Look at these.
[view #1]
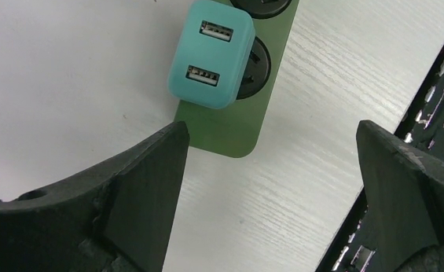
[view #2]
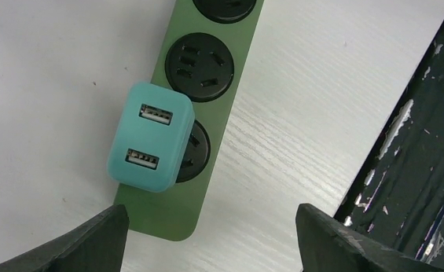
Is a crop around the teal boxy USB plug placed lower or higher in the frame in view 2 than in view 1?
Lower.
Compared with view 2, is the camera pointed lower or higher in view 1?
Lower.
